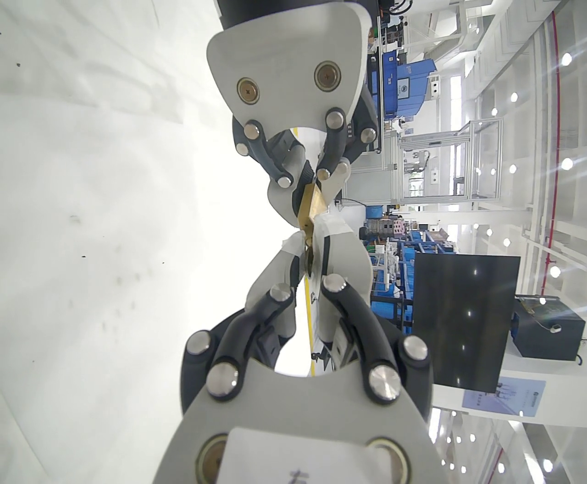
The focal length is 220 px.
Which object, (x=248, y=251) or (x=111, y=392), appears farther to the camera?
(x=248, y=251)

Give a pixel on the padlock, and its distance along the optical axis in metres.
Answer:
(312, 205), 0.136 metres

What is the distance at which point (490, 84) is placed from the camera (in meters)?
4.743

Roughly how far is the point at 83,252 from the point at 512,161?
632.9cm

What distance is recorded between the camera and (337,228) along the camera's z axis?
0.335 feet

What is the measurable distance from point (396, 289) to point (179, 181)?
11.533 ft

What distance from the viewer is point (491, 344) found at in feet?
5.996

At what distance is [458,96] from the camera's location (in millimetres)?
5369

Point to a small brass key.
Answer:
[310, 256]

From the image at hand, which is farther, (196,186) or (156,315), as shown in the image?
(196,186)

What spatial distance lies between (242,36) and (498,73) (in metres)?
7.005

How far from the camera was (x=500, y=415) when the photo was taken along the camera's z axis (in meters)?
2.304

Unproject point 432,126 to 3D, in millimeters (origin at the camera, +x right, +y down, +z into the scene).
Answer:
(3543, -2807, 5580)

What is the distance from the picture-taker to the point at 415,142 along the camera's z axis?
9.351 feet

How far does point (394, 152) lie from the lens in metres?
2.956

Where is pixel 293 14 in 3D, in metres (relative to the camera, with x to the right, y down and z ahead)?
(-0.001, -0.083, 0.078)

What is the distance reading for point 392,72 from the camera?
7.367 feet

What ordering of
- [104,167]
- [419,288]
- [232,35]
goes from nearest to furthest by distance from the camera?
[232,35]
[104,167]
[419,288]

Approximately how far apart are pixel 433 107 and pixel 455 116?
0.614 metres
